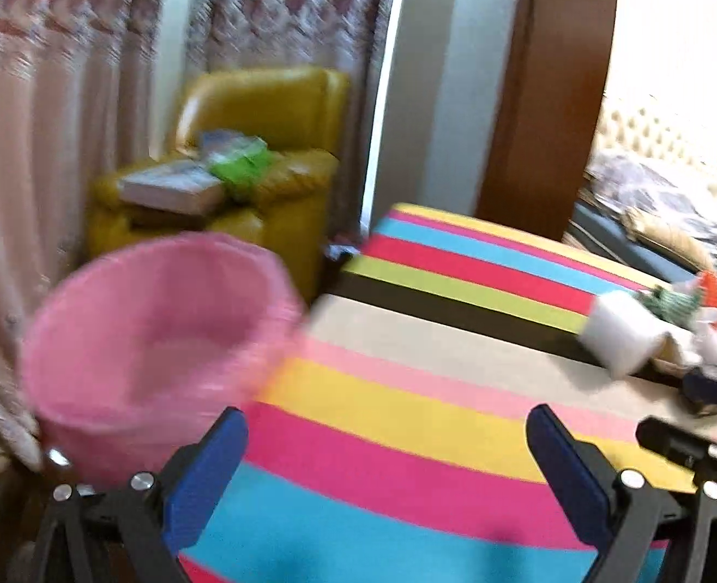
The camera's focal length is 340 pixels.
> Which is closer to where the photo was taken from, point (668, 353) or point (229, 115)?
point (668, 353)
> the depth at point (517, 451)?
178 millimeters
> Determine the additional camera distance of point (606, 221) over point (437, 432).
1123 millimeters
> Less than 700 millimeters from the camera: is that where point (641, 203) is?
no
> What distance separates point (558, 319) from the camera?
304 millimeters
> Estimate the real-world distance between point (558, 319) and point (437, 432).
203 millimeters
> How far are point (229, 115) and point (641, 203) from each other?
2093 millimeters
